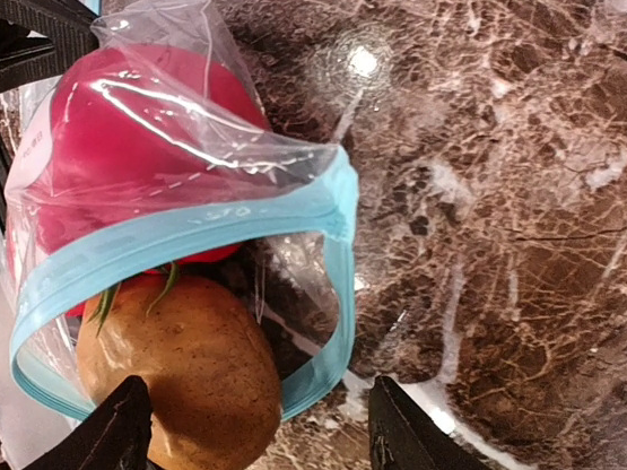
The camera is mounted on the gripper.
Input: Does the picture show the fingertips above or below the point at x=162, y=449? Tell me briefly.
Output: In the picture, the fingertips are above the point at x=162, y=449.
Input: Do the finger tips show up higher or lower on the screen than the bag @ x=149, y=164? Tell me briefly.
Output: In the photo, the finger tips appear lower than the bag @ x=149, y=164.
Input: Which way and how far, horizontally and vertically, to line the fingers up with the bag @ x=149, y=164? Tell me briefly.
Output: Adjust 2.5 cm left and 5.8 cm up.
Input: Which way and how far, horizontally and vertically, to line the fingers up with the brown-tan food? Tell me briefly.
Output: Adjust 1.7 cm left and 0.7 cm up.
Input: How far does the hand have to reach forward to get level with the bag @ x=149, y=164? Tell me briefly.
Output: Approx. 1.9 cm.
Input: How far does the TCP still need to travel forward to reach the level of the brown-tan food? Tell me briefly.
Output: The brown-tan food: 1.1 cm.
